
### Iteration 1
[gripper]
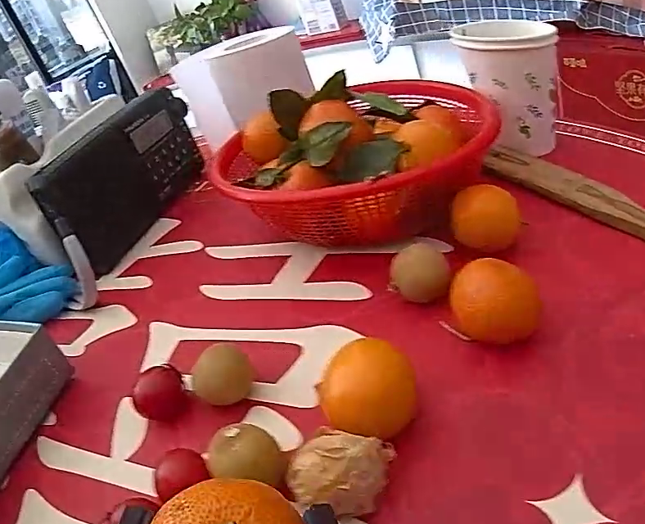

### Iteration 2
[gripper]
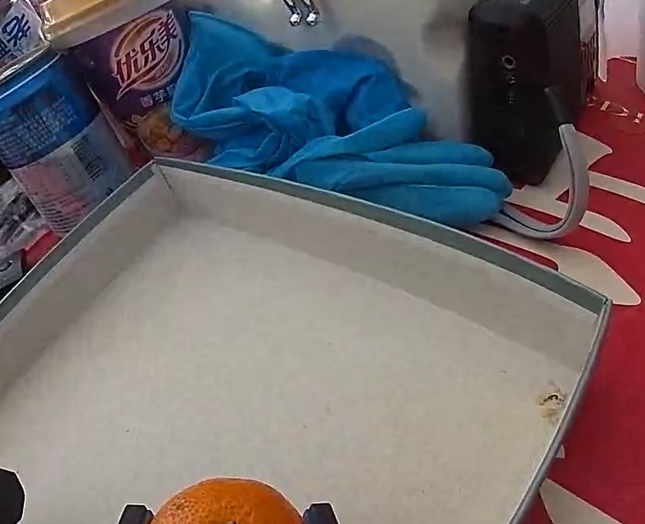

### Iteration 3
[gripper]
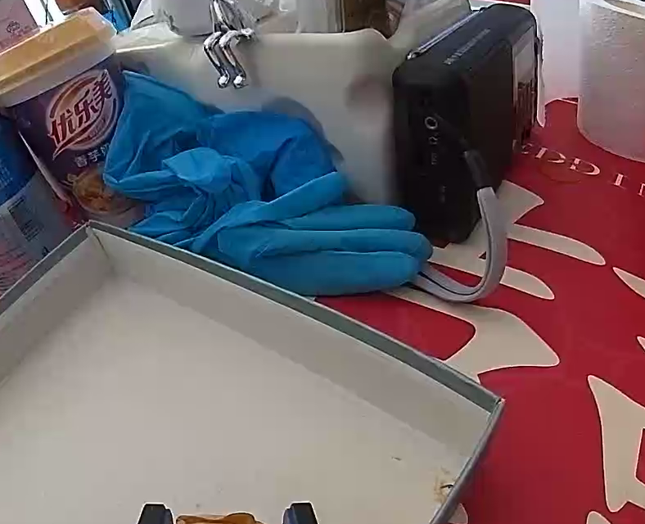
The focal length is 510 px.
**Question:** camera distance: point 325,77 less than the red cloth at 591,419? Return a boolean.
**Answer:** False

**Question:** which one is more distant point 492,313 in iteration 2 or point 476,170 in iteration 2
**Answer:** Point 476,170 in iteration 2.

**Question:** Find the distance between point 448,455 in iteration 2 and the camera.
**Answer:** About 140 millimetres.

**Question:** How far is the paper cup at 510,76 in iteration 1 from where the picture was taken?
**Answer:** About 289 millimetres.

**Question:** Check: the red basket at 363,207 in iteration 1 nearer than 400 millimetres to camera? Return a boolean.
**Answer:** True

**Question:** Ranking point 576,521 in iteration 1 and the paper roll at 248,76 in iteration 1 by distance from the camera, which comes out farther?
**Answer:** The paper roll at 248,76 in iteration 1.

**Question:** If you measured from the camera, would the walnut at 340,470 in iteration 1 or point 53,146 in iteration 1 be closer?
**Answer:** The walnut at 340,470 in iteration 1.

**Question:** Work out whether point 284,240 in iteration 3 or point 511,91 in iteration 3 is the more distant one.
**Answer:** Point 511,91 in iteration 3.

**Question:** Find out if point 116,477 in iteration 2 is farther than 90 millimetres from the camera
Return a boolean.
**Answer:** True

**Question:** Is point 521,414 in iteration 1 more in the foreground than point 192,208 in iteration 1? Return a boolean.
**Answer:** True

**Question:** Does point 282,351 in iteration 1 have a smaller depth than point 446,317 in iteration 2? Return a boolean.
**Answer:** False

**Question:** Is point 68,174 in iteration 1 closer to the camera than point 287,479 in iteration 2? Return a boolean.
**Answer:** False

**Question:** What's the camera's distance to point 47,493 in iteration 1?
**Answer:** About 184 millimetres.

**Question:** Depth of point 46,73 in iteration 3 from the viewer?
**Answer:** About 224 millimetres.

